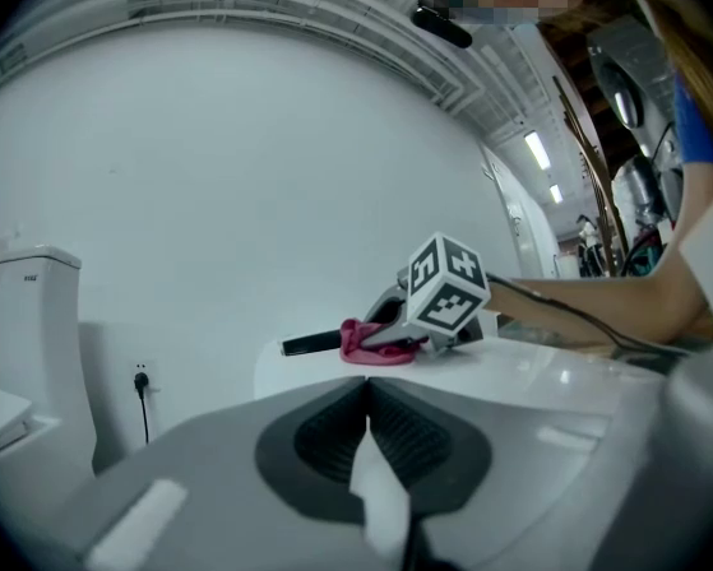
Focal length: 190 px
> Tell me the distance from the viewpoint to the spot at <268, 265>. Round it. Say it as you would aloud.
fifty-five centimetres
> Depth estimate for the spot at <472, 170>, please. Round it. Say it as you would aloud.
one hundred forty-seven centimetres
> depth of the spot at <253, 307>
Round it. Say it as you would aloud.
fifty-one centimetres
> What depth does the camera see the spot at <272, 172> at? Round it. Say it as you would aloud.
sixty centimetres
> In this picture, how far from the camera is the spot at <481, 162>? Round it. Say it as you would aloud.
one hundred sixty-eight centimetres
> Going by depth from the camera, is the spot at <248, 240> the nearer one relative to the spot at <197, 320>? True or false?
false
